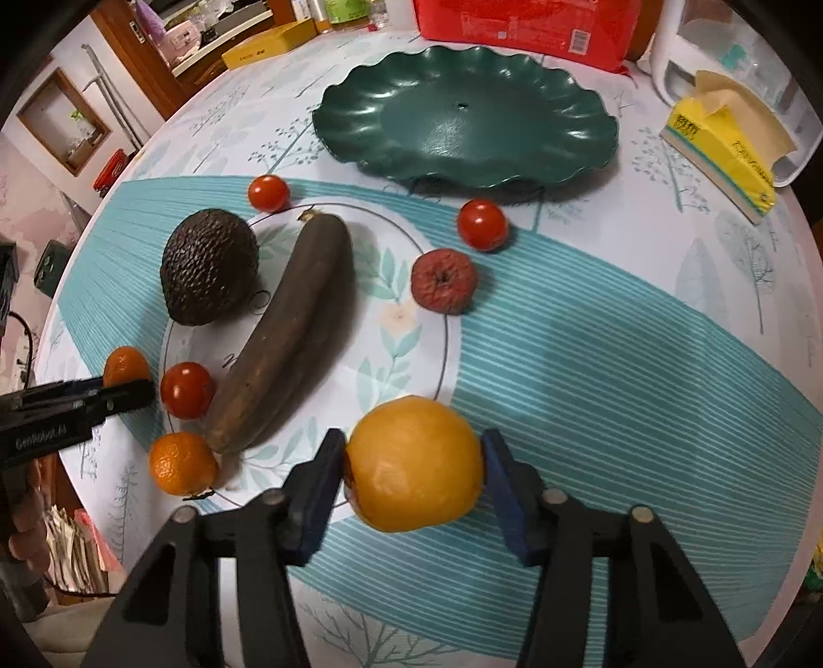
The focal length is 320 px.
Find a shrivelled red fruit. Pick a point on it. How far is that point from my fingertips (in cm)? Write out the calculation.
Where the fingertips would meet: at (415, 439), depth: about 12.9 cm
Shrivelled red fruit: at (444, 280), depth: about 13.3 cm
Ahead = object depth - fingertip depth = 13.3 - 12.9 = 0.4 cm
Right of the fingertips: about 1.2 cm
Down from the fingertips: about -6.8 cm
Straight-line distance = sqrt(ahead^2 + right^2 + down^2) = sqrt(0.4^2 + 1.2^2 + (-6.8)^2) = 6.9 cm
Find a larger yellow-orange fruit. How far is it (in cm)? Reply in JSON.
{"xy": [415, 465], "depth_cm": 9.4}
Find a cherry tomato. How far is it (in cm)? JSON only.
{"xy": [186, 384], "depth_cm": 13.7}
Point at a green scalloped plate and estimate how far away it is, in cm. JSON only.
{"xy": [462, 113], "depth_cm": 19.3}
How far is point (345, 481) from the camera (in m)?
0.102
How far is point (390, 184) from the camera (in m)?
0.185
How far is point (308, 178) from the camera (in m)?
0.197
